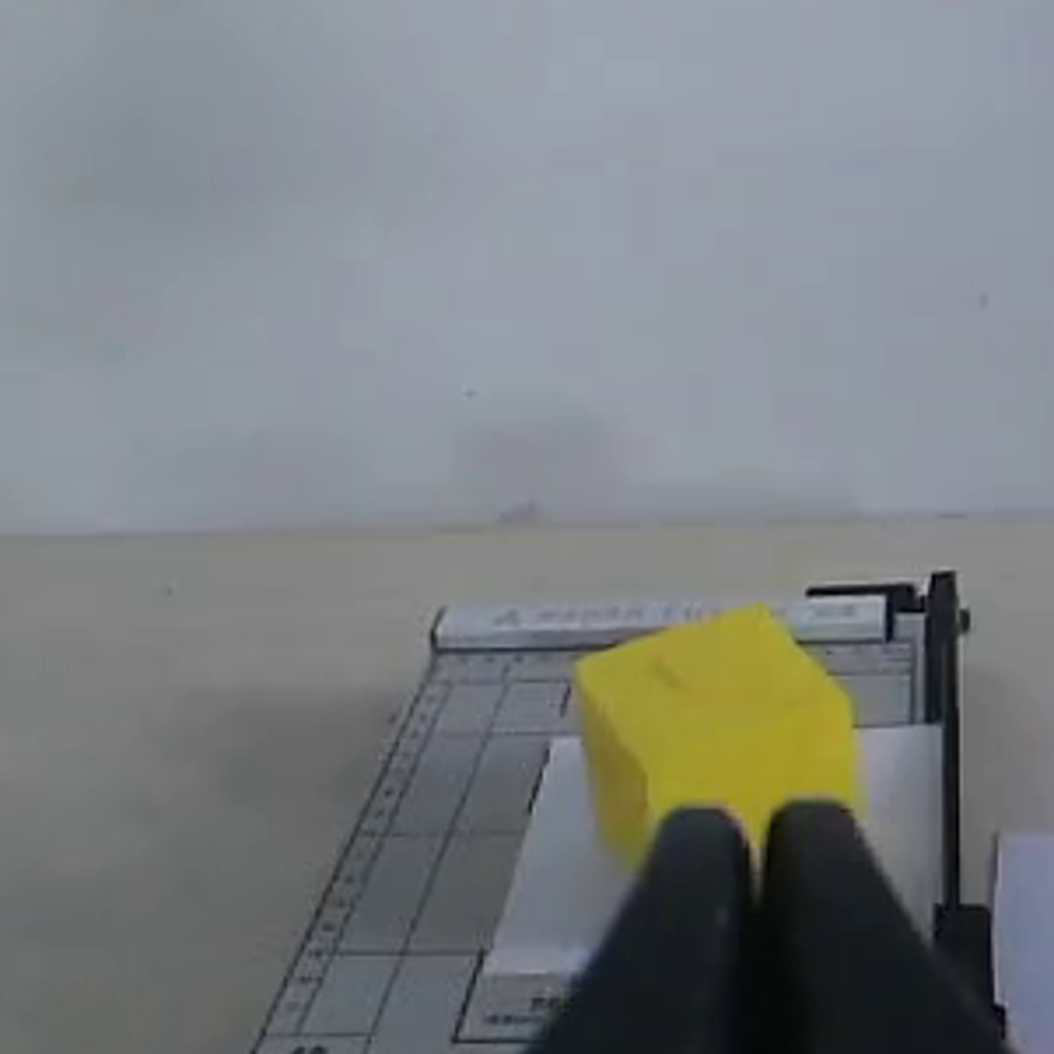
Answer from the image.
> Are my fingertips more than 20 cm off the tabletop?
Yes.
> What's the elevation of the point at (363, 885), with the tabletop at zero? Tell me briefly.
It's 4 cm up.
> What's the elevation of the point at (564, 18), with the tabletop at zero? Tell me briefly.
Its height is 23 cm.
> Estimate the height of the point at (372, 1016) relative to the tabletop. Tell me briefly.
Its height is 4 cm.
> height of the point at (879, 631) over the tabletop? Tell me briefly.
It's 4 cm up.
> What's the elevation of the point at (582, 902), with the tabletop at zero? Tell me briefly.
It's 4 cm up.
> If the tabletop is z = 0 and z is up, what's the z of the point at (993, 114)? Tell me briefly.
Its height is 18 cm.
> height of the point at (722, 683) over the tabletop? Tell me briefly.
It's 10 cm up.
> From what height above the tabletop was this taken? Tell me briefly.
The camera is at 36 cm.
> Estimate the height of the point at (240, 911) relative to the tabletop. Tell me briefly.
Its height is 0 cm.
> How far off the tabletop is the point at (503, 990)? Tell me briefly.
It's 4 cm up.
